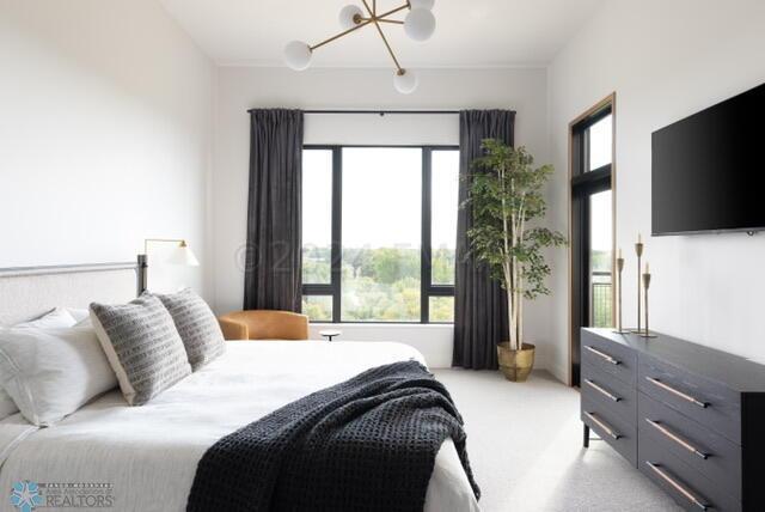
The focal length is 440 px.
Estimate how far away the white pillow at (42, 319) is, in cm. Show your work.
Edge pixels: (18, 323), (77, 323)
Real span: about 26.9 cm
Span in pixels = 77 - 18 = 59 px
Distance from the camera = focal length * real span / span in pixels = 440 * 26.9 / 59 = 200.6 cm
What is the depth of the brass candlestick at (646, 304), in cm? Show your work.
Edge pixels: (646, 265), (648, 337)
Real span: about 41.2 cm
Span in pixels = sqrt((648 - 646)^2 + (337 - 265)^2) = 72 px
Distance from the camera = focal length * real span / span in pixels = 440 * 41.2 / 72 = 251.8 cm
